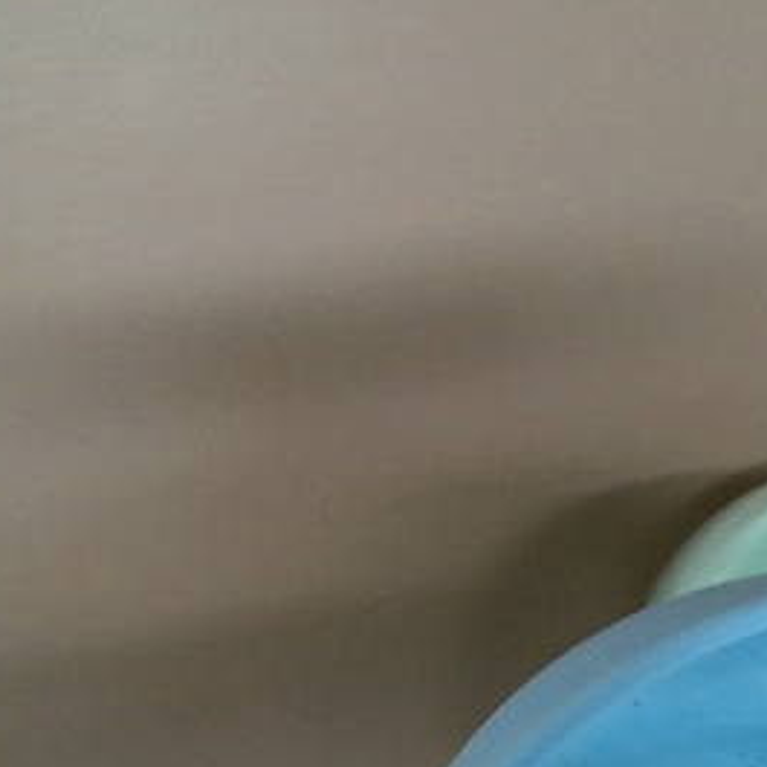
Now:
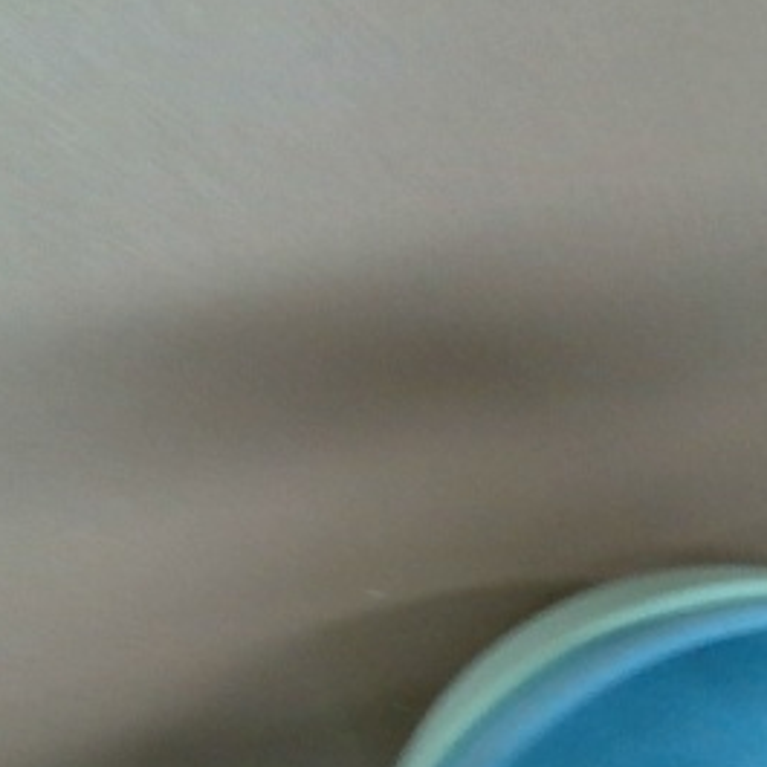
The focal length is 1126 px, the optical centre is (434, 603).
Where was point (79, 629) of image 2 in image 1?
[450, 498]
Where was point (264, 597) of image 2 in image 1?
[571, 484]
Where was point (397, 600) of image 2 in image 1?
[654, 492]
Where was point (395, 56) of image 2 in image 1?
[705, 137]
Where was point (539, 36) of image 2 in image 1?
out of view
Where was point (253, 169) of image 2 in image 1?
[609, 202]
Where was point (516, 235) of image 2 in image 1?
[763, 256]
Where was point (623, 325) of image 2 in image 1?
out of view
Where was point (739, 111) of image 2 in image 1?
out of view
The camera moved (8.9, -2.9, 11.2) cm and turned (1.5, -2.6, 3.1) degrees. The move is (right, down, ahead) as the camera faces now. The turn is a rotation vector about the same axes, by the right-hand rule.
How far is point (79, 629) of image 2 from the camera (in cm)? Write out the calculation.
Match in image 1: (450, 498)
Lens distortion: small
With the camera's turn undone = (450, 498) rotated by (-1.5, 2.6, -3.1) degrees = (496, 525)
Shift in x = 496 − 79 = 417 px
Pixels from centre = 496 − 434 = 62 px
Depth = (focal length × move right − pixels from centre × move ahead) ÷ shift = (1126 × 8.9 − 62 × 11.2) ÷ 417 = (10021.4 − 694.4) ÷ 417 = 9327 ÷ 417 = 22.4 cm
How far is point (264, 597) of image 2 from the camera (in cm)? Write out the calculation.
Match in image 1: (571, 484)
Lens distortion: small
With the camera's turn undone = (571, 484) rotated by (-1.5, 2.6, -3.1) degrees = (617, 504)
Shift in x = 617 − 264 = 353 px
Pixels from centre = 617 − 434 = 183 px
Depth = (focal length × move right − pixels from centre × move ahead) ÷ shift = (1126 × 8.9 − 183 × 11.2) ÷ 353 = (10021.4 − 2049.6) ÷ 353 = 7971.8 ÷ 353 = 22.6 cm
